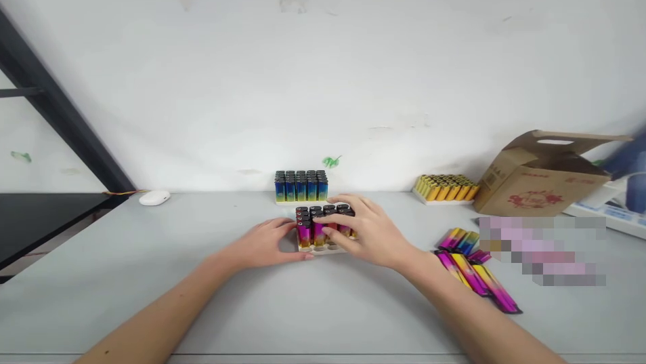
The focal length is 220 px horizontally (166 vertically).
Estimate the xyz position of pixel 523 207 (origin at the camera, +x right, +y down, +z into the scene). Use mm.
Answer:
(402, 71, 454)

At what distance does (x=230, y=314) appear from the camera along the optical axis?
248 mm

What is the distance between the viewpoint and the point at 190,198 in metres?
0.50

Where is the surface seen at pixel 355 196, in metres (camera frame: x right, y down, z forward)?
(0.046, 0.028, 0.309)

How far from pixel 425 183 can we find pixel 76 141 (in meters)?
0.74

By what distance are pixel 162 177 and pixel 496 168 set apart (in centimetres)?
75.7

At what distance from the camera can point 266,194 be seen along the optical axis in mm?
521

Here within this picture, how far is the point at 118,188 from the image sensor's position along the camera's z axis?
0.51m

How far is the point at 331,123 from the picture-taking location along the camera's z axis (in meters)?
0.47

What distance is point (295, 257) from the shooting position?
32.0 cm

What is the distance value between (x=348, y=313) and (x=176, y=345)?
0.629 ft

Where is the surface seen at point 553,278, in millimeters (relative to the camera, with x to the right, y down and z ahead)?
(368, 205, 353)

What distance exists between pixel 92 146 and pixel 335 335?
621mm

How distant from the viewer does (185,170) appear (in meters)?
0.51

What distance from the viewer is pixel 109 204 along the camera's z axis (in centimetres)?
46.6

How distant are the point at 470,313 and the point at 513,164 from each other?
1.186 feet

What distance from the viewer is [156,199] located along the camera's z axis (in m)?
0.47

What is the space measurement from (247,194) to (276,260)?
274mm
